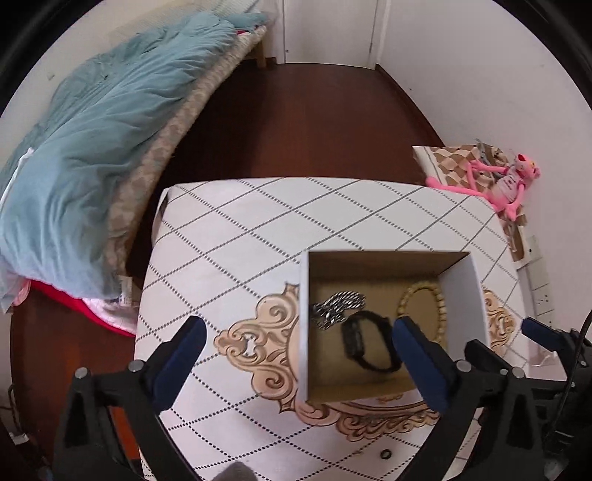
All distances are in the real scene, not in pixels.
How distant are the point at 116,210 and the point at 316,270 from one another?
366 mm

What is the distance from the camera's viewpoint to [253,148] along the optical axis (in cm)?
100.4

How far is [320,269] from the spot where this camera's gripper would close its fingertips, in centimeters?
9.7

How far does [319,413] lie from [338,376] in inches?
1.78

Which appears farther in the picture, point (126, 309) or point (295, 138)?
point (295, 138)

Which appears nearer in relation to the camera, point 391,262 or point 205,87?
point 391,262

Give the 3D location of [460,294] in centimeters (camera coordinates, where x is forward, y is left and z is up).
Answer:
(20.2, -18.0, -4.7)

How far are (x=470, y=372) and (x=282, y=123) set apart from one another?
4.231 ft

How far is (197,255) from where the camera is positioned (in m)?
0.265

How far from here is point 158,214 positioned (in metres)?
0.308

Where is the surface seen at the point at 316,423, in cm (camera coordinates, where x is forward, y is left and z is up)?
(18.5, -1.9, -17.7)

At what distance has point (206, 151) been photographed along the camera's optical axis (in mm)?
1001

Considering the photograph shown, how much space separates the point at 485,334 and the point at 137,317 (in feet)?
1.702

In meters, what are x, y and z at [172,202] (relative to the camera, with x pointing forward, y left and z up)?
(0.302, 0.190, 0.076)

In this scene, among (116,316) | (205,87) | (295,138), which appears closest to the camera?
(116,316)

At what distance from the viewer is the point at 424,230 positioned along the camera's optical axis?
0.284m

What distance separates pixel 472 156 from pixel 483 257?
25.52 inches

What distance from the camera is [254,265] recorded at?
26.1 centimetres

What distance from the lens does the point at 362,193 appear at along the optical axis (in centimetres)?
30.8

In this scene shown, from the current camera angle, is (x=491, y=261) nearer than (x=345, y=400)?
No

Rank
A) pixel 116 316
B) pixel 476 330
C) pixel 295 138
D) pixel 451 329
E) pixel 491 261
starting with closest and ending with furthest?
pixel 476 330 < pixel 451 329 < pixel 491 261 < pixel 116 316 < pixel 295 138

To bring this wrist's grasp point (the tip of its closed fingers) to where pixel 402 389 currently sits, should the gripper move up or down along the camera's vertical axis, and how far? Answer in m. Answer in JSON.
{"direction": "down", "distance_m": 0.081}

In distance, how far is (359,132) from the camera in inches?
42.66

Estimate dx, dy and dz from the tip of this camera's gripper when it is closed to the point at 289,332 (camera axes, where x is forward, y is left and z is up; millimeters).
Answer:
(98, 8, -50)

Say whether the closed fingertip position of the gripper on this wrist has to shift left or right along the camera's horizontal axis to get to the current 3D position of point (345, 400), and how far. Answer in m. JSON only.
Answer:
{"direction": "right", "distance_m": 0.035}

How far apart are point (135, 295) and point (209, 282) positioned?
0.670ft

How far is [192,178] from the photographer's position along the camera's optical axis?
0.919 metres
